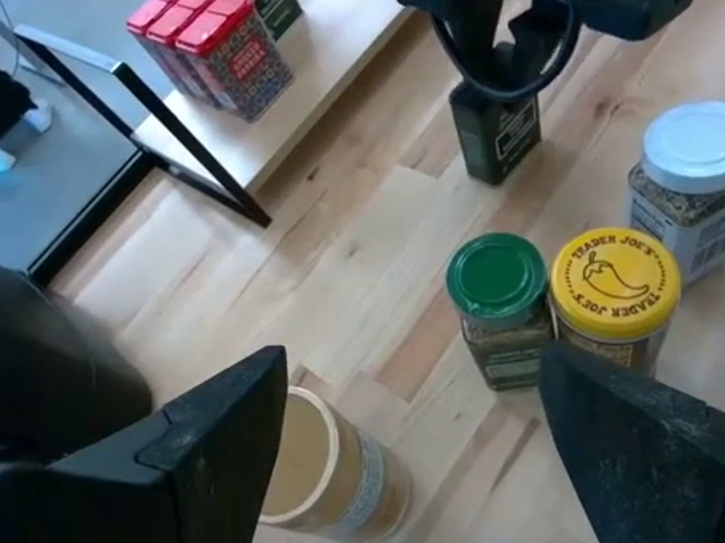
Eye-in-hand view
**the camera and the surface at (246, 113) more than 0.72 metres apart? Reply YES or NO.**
NO.

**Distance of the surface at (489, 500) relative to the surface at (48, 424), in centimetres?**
Somewhere around 27.8 centimetres.

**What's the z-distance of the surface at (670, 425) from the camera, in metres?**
Somewhere near 0.067 metres.

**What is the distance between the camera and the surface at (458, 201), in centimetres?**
That's 39.7 centimetres.

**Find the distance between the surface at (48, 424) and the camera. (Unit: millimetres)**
Approximately 327 millimetres.

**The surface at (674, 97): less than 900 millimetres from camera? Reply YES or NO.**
YES.

